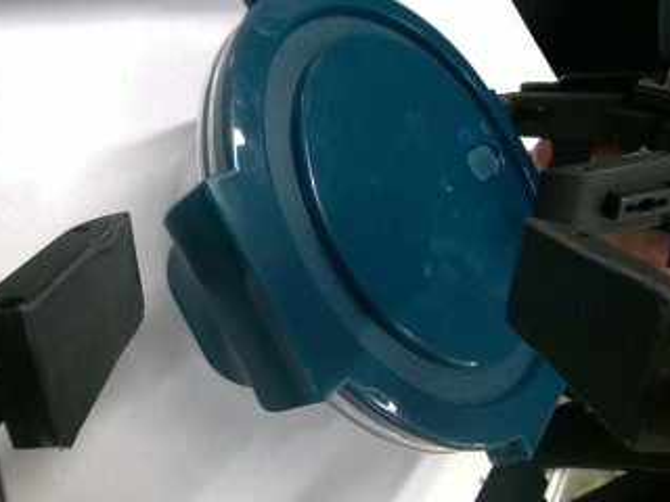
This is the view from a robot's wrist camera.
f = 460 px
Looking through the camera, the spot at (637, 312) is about 7.4 cm away.
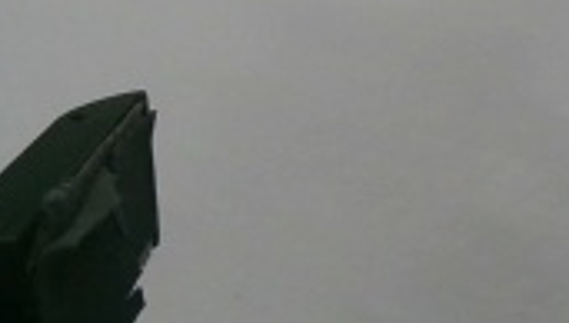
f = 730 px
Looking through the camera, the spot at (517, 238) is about 16.8 cm away.
